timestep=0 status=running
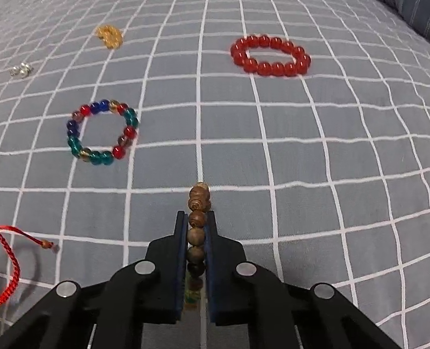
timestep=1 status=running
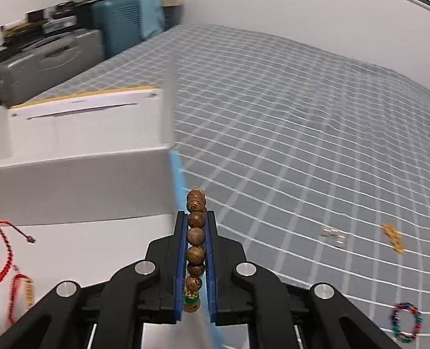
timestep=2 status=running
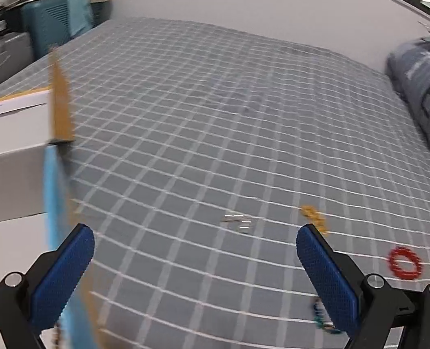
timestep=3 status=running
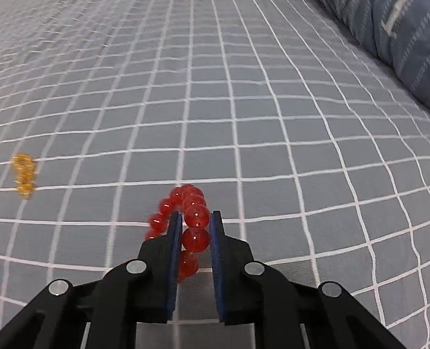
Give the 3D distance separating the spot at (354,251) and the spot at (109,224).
190 millimetres
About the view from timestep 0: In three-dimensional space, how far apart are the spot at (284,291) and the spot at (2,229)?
202 millimetres
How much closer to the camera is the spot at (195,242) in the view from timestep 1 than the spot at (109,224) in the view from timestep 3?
83 millimetres
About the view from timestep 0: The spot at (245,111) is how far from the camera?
198 millimetres
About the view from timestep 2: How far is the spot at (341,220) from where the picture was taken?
377 millimetres
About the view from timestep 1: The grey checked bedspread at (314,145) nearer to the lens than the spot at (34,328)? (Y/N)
N
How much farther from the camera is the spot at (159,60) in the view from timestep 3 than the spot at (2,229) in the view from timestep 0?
186 millimetres
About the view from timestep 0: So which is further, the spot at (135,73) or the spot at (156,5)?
the spot at (156,5)
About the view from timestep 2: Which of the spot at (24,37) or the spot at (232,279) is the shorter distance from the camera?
the spot at (232,279)
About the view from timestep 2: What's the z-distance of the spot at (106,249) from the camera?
288 millimetres
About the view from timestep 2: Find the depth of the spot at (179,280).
276 millimetres
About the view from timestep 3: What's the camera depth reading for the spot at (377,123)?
248 millimetres
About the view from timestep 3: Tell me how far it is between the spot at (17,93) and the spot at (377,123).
511 millimetres
